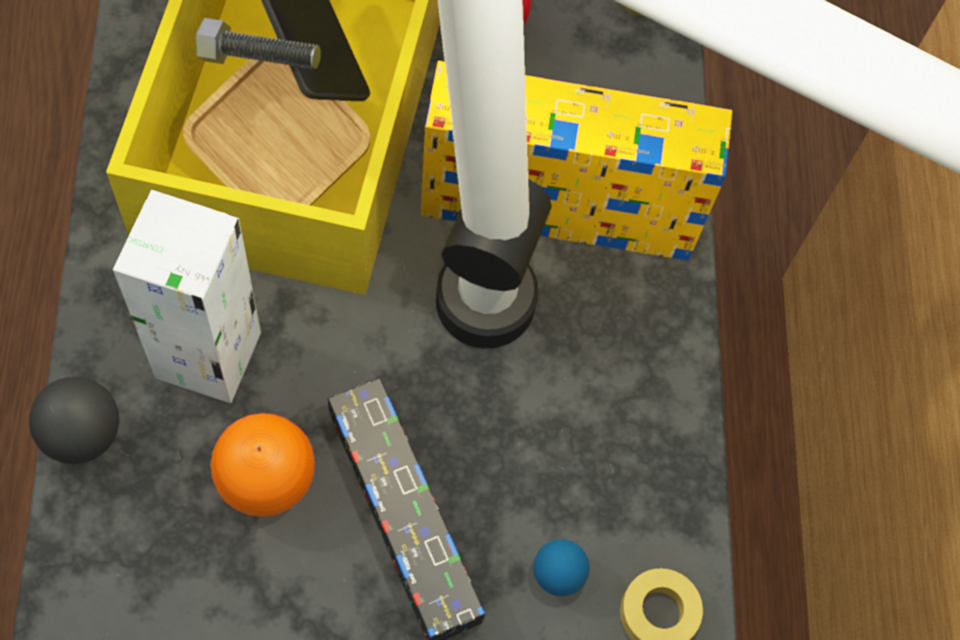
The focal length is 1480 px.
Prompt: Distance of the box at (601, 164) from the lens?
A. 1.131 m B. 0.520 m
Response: A

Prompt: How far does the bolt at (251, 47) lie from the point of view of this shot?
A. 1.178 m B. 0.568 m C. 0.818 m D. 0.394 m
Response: A

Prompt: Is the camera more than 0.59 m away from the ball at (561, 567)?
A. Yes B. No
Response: A

